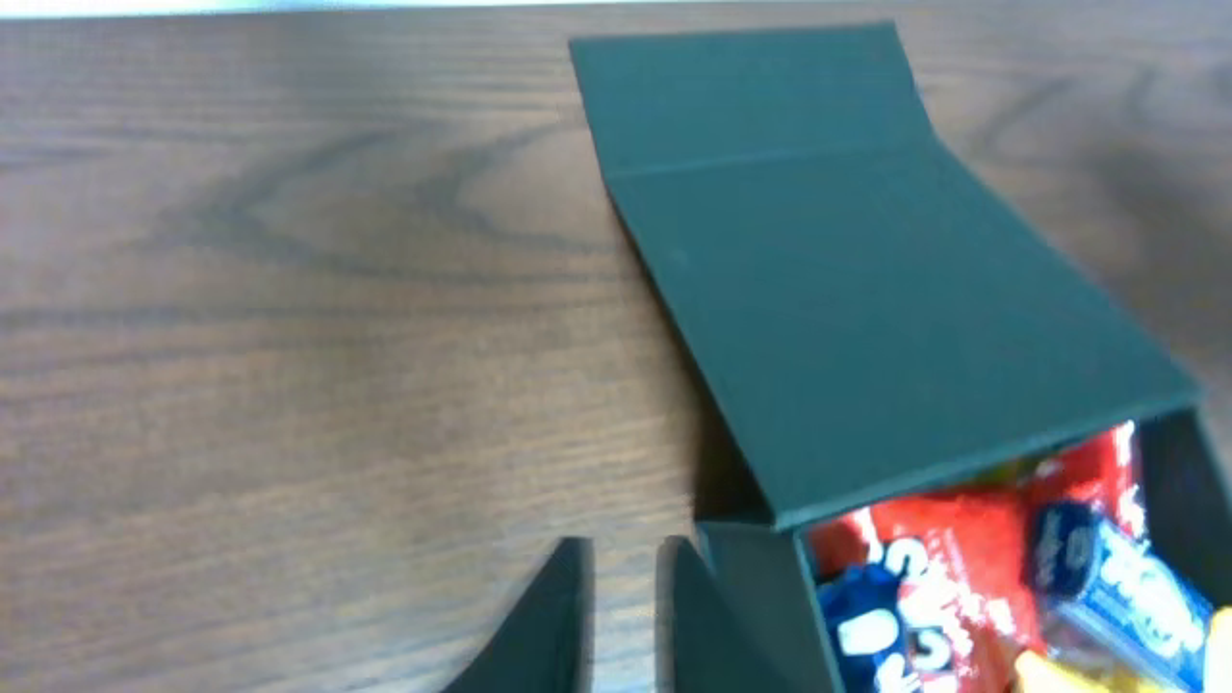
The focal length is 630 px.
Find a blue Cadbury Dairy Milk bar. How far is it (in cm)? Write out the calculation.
Position in the image: (1105, 586)
Opposite edges: (1093, 639), (1151, 555)
Size in pixels = sqrt((1151 - 1093)^2 + (639 - 555)^2) = 102 px
Physical size: about 3.8 cm
Depth = focal length * physical size / size in pixels = 630 * 3.8 / 102 = 23.5 cm
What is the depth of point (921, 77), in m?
0.370
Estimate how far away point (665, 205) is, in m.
0.300
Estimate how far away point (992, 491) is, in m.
0.253
